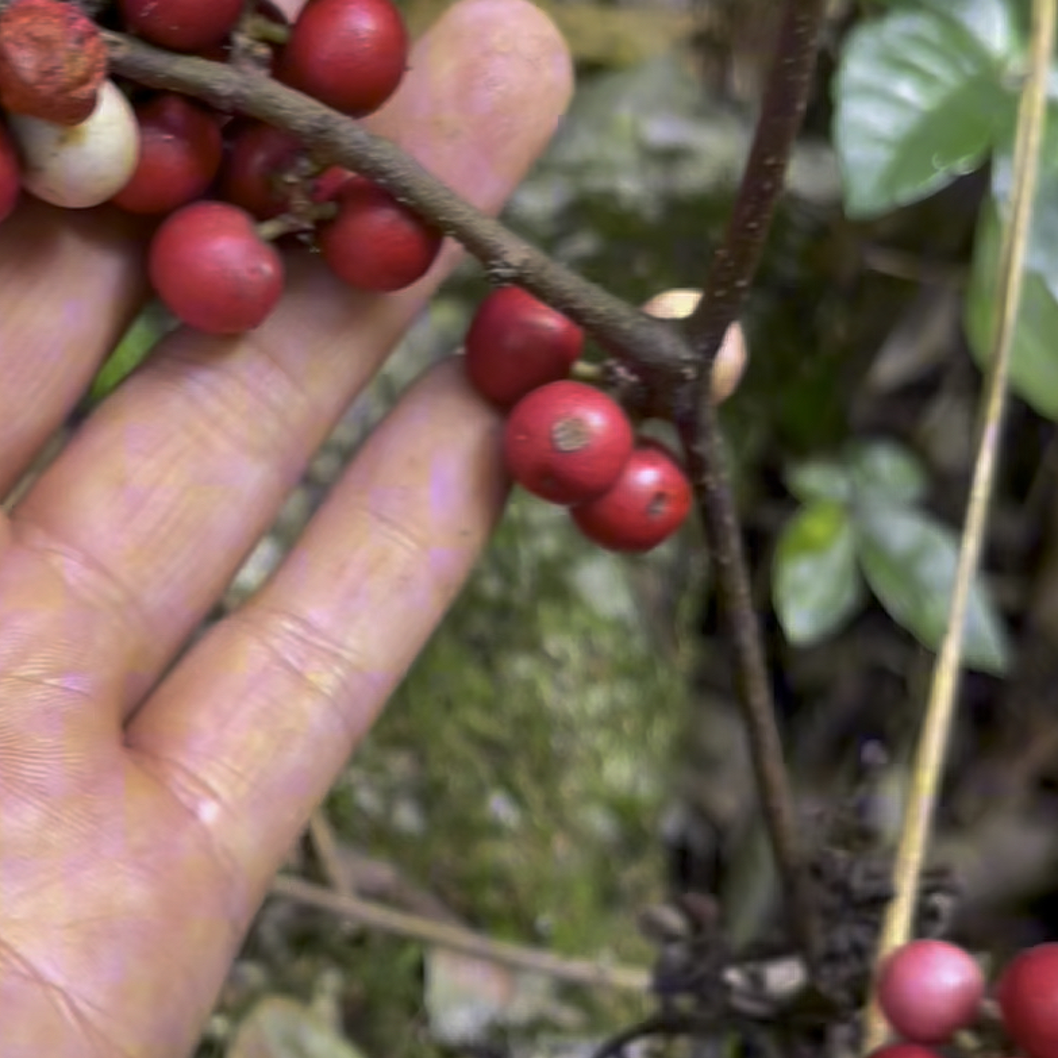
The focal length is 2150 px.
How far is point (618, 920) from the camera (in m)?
0.31
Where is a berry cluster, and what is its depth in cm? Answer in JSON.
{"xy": [583, 420], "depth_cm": 24.1}
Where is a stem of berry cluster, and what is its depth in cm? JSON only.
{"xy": [416, 195], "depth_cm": 24.0}
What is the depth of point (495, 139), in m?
0.27
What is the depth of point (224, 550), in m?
0.27
